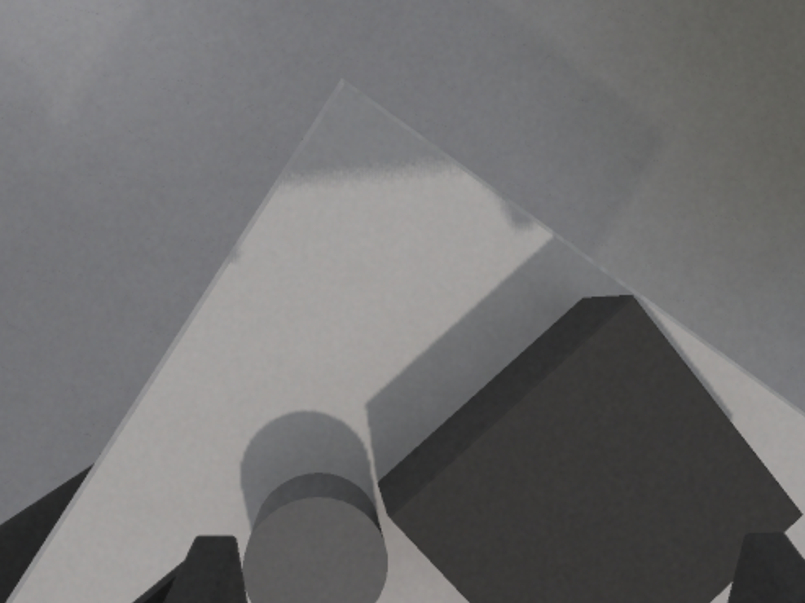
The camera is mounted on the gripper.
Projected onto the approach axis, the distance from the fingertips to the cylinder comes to 61 millimetres.
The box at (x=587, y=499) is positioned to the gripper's right.
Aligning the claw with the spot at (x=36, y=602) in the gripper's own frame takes 135 millimetres to the left and 73 millimetres down.
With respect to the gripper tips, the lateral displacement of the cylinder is 44 millimetres to the left.
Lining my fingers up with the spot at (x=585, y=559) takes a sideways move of 36 millimetres to the right.
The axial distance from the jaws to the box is 69 millimetres.
